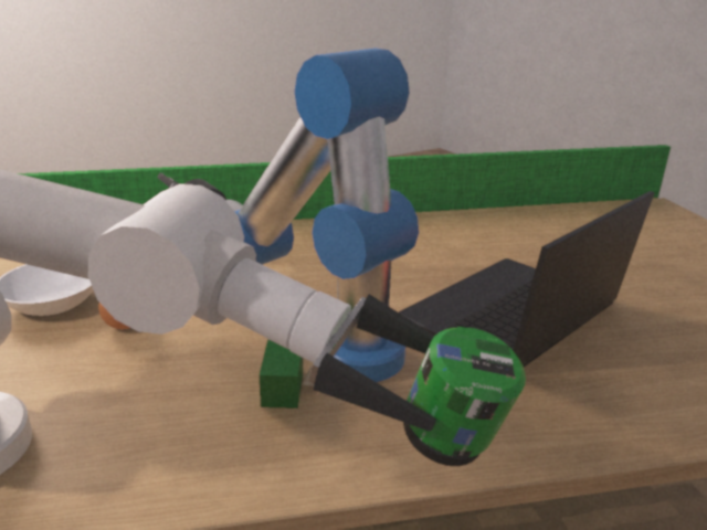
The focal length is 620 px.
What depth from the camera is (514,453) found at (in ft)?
2.341

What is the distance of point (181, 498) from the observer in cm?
63.5

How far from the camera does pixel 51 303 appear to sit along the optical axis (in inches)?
35.88

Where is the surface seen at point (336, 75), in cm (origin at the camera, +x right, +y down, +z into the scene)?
(-1.9, -20.8, 67.5)

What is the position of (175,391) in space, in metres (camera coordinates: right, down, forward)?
(-0.233, 0.165, 0.795)

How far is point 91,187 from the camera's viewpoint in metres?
1.259

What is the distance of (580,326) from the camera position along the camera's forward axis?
3.171 feet

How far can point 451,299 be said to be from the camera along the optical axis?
1.015m

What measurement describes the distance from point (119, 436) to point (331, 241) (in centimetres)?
34.4

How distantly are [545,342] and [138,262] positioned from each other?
0.590 m

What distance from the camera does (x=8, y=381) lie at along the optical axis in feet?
2.633

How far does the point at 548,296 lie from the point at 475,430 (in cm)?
37.1

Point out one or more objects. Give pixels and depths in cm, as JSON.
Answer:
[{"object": "jar", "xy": [464, 394], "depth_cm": 47.1}, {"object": "laptop", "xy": [557, 290], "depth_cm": 83.0}, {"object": "block", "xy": [280, 377], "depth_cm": 75.1}, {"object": "bowl", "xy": [41, 289], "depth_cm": 101.7}]

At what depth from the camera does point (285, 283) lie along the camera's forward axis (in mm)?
547

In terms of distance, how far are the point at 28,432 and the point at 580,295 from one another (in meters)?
0.747
